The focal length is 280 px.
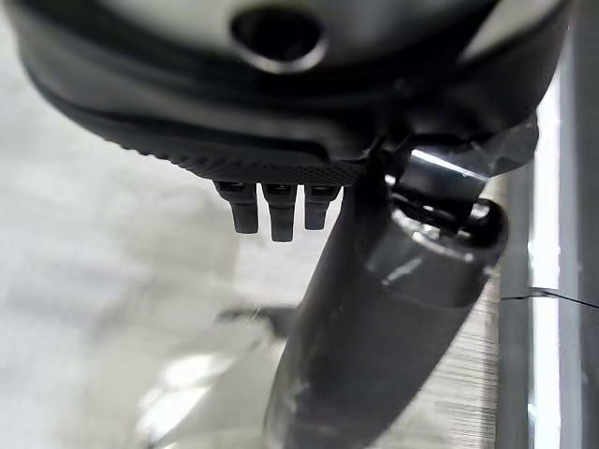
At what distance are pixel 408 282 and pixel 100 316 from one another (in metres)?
0.64

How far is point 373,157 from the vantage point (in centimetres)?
6.3

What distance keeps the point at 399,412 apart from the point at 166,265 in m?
0.59

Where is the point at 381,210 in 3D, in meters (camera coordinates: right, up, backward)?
(0.015, 0.005, -0.060)

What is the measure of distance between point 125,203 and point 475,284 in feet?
2.19

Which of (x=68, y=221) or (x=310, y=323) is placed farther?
(x=68, y=221)

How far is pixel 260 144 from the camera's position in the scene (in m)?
0.06

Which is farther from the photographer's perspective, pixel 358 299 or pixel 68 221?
pixel 68 221

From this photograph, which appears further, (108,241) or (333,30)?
(108,241)

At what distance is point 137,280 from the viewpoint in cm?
55.5

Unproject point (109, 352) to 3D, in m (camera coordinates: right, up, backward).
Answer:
(-0.370, -0.214, -0.519)

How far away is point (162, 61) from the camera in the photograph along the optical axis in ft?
0.17

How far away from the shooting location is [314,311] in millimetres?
78

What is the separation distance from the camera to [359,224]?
65 mm

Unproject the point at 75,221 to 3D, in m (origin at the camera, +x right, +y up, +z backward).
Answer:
(-0.458, 0.026, -0.552)

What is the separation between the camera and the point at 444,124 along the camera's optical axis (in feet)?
0.18

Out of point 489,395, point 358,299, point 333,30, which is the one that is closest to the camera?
point 333,30

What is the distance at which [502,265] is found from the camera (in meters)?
0.66

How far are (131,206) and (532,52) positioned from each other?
0.67 m

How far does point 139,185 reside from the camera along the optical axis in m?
0.59

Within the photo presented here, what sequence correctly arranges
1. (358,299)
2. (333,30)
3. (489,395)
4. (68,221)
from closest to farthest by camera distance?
(333,30) < (358,299) < (68,221) < (489,395)

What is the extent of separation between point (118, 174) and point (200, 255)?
0.779 ft
